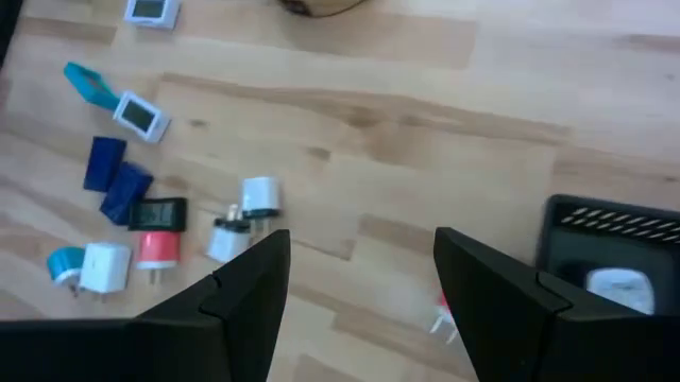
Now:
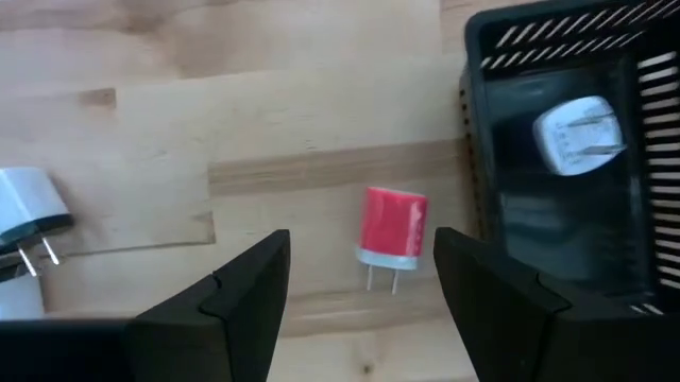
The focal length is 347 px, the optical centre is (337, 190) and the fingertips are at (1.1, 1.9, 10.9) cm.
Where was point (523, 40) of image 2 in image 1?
[595, 216]
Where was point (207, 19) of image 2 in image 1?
[398, 131]
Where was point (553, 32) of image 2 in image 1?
[618, 219]
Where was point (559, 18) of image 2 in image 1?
[621, 213]
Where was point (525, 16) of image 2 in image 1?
[594, 206]
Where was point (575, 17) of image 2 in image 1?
[634, 216]
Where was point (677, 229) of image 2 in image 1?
out of view
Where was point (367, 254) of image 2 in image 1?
[441, 309]
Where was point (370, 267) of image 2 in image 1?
[439, 319]
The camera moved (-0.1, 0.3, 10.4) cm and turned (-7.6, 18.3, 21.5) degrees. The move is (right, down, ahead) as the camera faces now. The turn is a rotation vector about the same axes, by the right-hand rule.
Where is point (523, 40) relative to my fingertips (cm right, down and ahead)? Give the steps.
Match in image 1: (595, 216)
Lens distortion: small
With the camera's turn undone = (595, 216) rotated by (7.6, -18.3, -21.5) degrees = (441, 106)
Parallax in x = 441 − 523 = -82 px
Pixels from centre = 441 − 337 = 104 px
Depth = (focal length × move right − pixels from centre × move ahead) ÷ parallax = (347 × (-0.1) − 104 × 10.4) ÷ (-82) = (-34.7 − 1081.6) ÷ (-82) = -1116.3 ÷ (-82) = 13.6 cm
Right of the camera = (x − centre x) × depth ÷ focal length = (523 − 337) × 13.6 ÷ 347 = 7.3 cm
Down from the camera = (y − centre y) × depth ÷ focal length = (40 − 190) × 13.6 ÷ 347 = -5.9 cm
From the fingertips = (right, down, depth) − fingertips = (7.3, -5.9, 13.6) − (1.1, 1.9, 10.9) = (6.2, -7.8, 2.7) cm
Between the fingers? no
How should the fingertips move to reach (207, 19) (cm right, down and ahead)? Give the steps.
Match in image 1: (398, 131)
Lens distortion: small
With the camera's turn undone = (398, 131) rotated by (7.6, -18.3, -21.5) degrees = (253, 84)
Parallax in y = 84 − 19 = 65 px
Pixels from centre = 84 − 190 = -106 px
Depth = (focal length × move down − pixels from centre × move ahead) ÷ parallax = (347 × 0.3 − (-106) × 10.4) ÷ 65 = (104.1 − (-1102.4)) ÷ 65 = 1206.5 ÷ 65 = 18.6 cm
Right of the camera = (x − centre x) × depth ÷ focal length = (207 − 337) × 18.6 ÷ 347 = -7.0 cm
Down from the camera = (y − centre y) × depth ÷ focal length = (19 − 190) × 18.6 ÷ 347 = -9.2 cm
From the fingertips = (right, down, depth) − fingertips = (-7.0, -9.2, 18.6) − (1.1, 1.9, 10.9) = (-8.1, -11.1, 7.7) cm
Between the fingers? no
